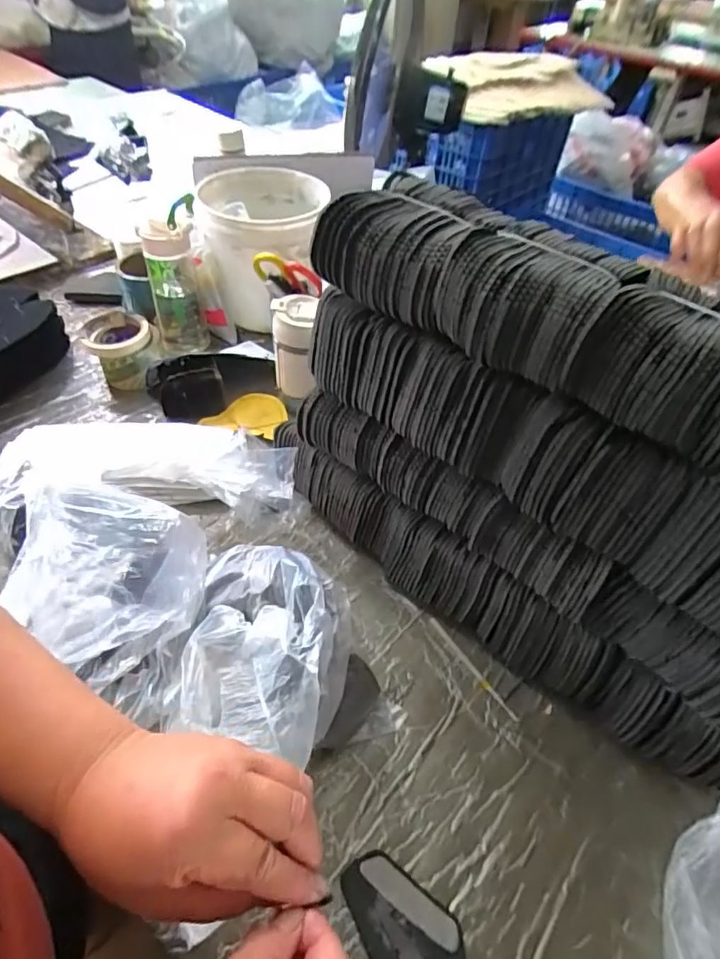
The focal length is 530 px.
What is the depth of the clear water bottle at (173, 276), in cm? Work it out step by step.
Edge pixels: (157, 219), (182, 354)
Real size ≈ 20.8 cm
Size in pixels = sqrt((182 - 157)^2 + (354 - 219)^2) = 137 px
Depth = focal length * real size / size in pixels = 530 * 20.8 / 137 = 80.5 cm
